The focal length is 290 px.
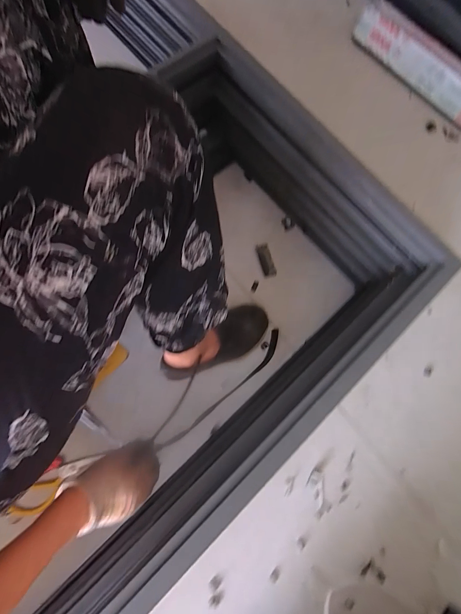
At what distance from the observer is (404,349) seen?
2.236ft

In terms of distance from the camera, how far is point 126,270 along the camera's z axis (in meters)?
0.223

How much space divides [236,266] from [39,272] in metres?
0.525

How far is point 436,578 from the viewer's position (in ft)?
1.892

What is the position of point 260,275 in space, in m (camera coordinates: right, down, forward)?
(0.070, -0.075, 0.682)

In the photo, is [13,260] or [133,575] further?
[133,575]

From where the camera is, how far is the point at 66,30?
0.293m

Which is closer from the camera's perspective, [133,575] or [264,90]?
[133,575]

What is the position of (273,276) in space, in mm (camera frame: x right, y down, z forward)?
(99, -71, 681)

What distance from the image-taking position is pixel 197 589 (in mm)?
549

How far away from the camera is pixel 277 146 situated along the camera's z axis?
1.911ft

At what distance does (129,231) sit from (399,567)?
31.06 inches

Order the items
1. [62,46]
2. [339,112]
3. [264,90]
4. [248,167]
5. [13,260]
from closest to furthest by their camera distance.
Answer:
[13,260], [62,46], [264,90], [248,167], [339,112]

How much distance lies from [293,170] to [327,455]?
59.3 cm

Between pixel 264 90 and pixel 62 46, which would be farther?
pixel 264 90

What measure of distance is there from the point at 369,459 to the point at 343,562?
0.195 m

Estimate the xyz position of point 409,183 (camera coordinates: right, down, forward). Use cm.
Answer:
(63.1, -43.5, 102.9)

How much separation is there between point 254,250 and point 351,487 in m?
0.552

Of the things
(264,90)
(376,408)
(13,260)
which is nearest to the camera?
(13,260)

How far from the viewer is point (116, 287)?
0.750ft

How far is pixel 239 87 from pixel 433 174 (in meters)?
0.792

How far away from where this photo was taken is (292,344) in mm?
631

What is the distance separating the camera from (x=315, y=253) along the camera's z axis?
0.683 meters
